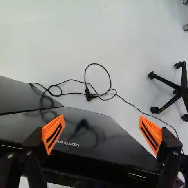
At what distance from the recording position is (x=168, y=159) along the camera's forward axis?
88 mm

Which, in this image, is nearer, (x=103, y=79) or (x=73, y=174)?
(x=73, y=174)

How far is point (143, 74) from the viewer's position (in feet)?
3.254

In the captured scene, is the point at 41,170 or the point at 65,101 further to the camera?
the point at 65,101

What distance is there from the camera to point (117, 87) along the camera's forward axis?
979 mm

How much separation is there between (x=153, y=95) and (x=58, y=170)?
108.3cm

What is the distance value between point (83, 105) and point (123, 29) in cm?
95.0

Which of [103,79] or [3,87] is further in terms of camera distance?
[103,79]

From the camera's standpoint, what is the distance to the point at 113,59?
39.75 inches

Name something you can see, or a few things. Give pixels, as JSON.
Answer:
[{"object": "black cable", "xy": [100, 94]}]

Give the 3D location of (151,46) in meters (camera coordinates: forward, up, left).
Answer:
(1.025, 0.545, -0.650)

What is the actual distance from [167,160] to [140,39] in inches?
49.22

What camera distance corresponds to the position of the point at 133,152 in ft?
0.695

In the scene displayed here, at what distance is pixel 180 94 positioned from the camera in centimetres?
81.9

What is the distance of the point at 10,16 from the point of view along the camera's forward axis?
41.23 inches

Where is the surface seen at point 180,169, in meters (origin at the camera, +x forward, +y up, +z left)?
(0.090, -0.083, -0.096)

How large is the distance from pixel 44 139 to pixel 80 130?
18.2cm

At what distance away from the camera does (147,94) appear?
0.969 meters
